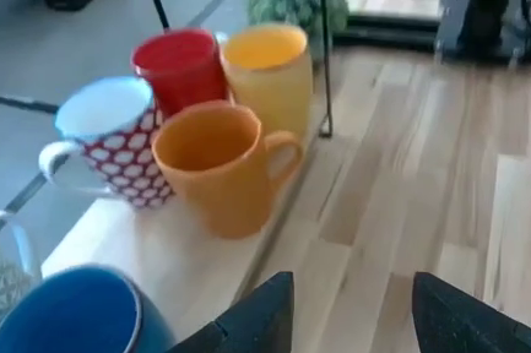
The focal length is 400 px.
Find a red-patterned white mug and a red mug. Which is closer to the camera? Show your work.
Red-patterned white mug: pixel (108, 118), depth ~ 32.9 cm
Red mug: pixel (177, 58), depth ~ 41.1 cm
Compare the depths: 32.9 < 41.1
Closer: red-patterned white mug
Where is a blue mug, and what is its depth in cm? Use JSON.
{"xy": [84, 324], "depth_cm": 26.3}
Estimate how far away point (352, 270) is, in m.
0.395
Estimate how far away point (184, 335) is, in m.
0.319
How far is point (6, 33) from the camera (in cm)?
259.2
